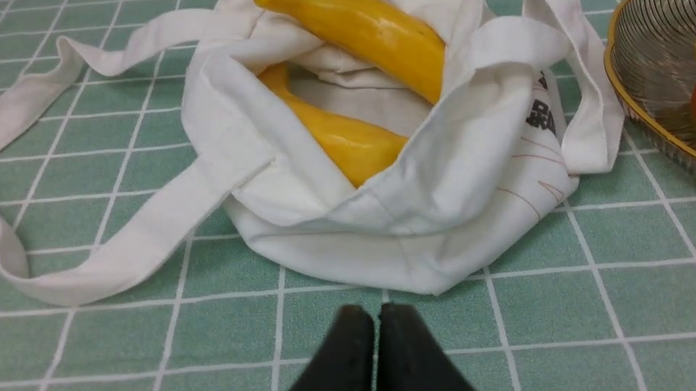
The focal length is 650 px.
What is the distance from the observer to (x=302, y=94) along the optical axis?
0.398 metres

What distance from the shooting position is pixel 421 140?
257mm

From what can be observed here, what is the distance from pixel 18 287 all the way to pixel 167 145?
4.86 inches

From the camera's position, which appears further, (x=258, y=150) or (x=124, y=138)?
(x=124, y=138)

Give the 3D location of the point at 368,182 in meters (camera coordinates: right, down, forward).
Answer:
(0.008, -0.005, 0.247)

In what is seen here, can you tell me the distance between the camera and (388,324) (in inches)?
4.19

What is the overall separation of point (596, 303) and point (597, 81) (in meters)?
0.115

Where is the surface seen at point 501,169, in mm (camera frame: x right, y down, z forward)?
(66, -11, 278)

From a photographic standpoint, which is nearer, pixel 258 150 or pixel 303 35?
pixel 258 150

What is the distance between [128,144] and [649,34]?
1.061 feet

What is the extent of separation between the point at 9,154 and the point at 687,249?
0.375m

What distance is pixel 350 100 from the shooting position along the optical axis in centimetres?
39.0

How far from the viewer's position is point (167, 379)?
27.2 cm

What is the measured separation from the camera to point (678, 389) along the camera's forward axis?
250mm

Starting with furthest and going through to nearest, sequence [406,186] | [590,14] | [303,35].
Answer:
[590,14]
[303,35]
[406,186]

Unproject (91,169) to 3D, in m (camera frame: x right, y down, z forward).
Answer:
(-0.147, -0.015, 0.379)

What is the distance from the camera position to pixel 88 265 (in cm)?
29.7

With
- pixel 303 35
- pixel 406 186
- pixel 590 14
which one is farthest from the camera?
pixel 590 14

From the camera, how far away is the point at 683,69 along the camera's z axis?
390mm

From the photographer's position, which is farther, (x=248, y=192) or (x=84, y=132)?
(x=84, y=132)

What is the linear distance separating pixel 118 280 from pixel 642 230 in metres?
0.245

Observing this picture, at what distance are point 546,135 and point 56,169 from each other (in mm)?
272

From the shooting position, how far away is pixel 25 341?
0.962 ft
